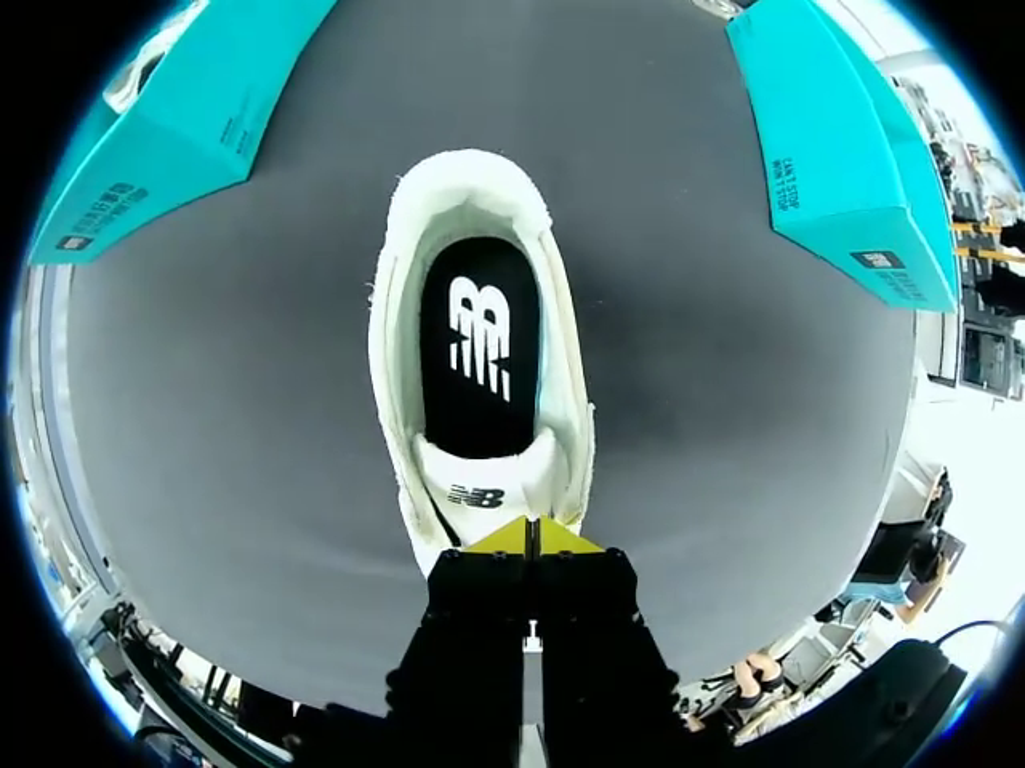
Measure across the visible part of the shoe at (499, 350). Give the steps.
Real size ≈ 7.7 cm
Endpoints: (372, 376), (576, 335)
Size in pixels = √((576 - 372)² + (376 - 335)²) = 208 px
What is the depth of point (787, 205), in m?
0.188
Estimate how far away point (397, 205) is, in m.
0.081
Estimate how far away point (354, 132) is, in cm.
14.8
